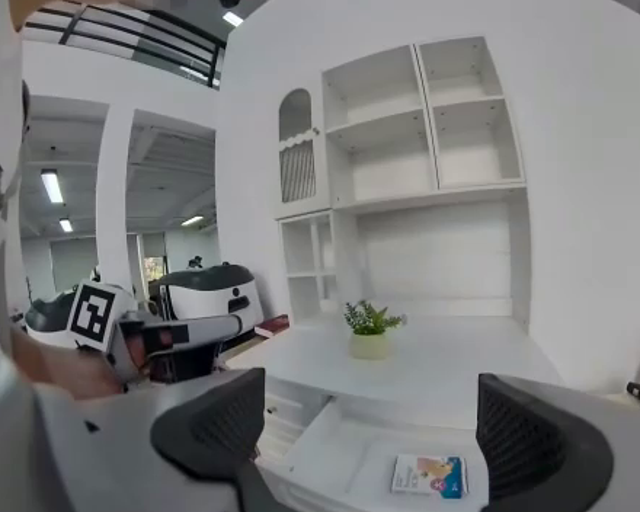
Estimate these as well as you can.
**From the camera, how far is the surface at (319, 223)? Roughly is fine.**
1122 mm.

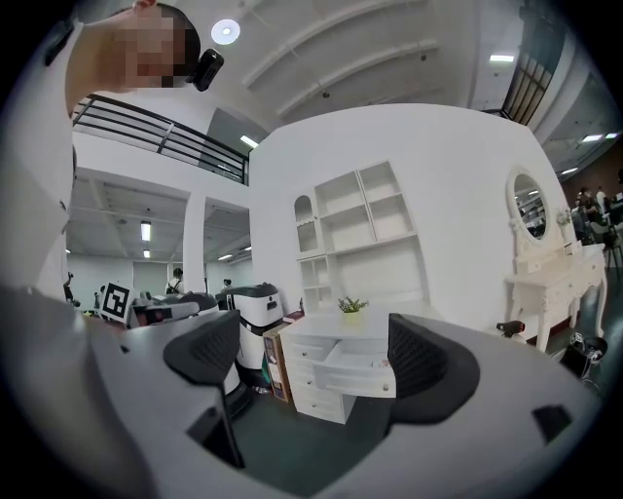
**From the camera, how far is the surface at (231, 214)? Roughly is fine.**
2772 mm.

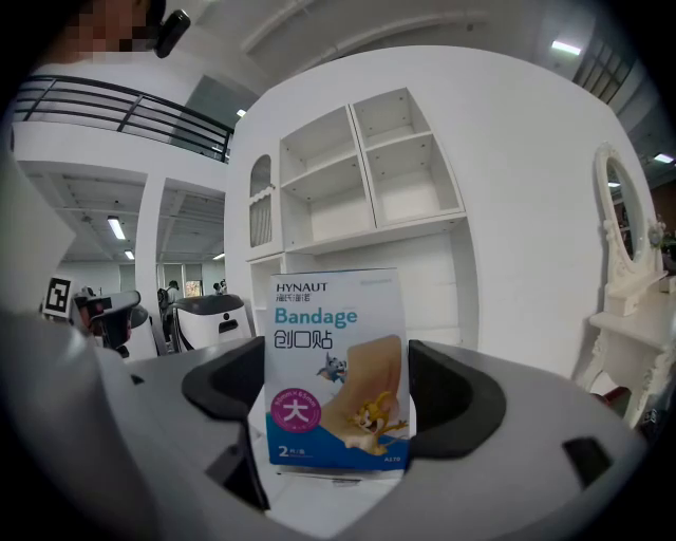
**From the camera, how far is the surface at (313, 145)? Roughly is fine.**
797 mm.

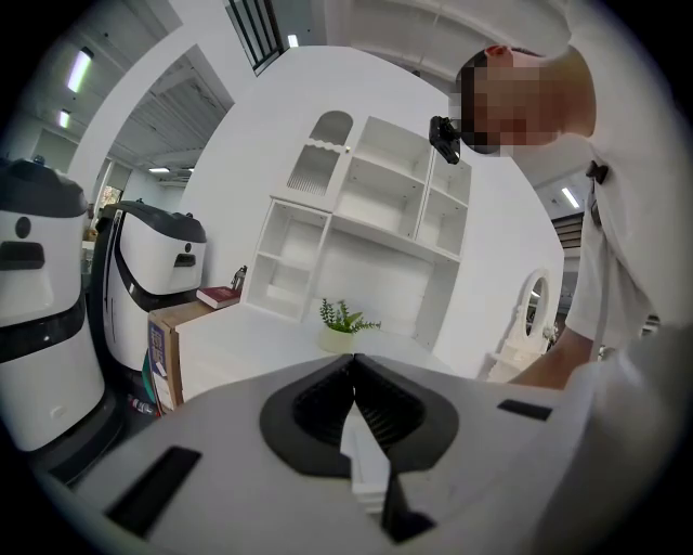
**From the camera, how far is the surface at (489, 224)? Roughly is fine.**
994 mm.

